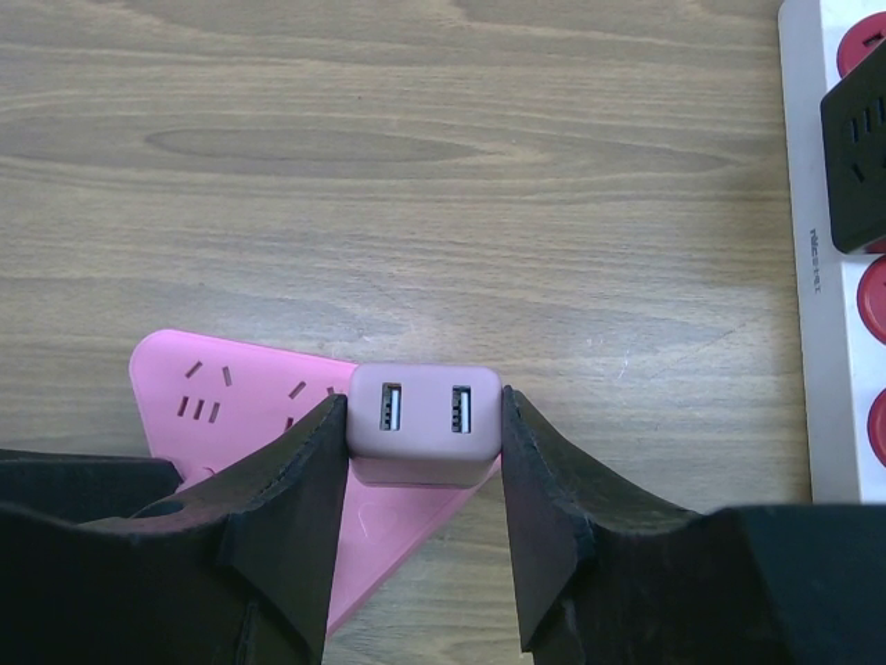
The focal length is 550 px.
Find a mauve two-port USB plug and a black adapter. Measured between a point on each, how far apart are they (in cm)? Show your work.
Mauve two-port USB plug: pixel (425, 408), depth ≈ 13.7 cm
Black adapter: pixel (859, 153), depth ≈ 17.2 cm
Difference in the image plane ≈ 15.7 cm
Depth difference = 17.2 − 13.7 = 3.5 cm
Straight-line distance = √(difference in the image plane² + depth difference²) = √(15.7² + 3.5²) = 16.1 cm
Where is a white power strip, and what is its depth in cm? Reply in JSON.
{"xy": [832, 277], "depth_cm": 19.9}
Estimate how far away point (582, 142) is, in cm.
23.6
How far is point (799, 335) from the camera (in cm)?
22.0
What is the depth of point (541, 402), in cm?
22.5
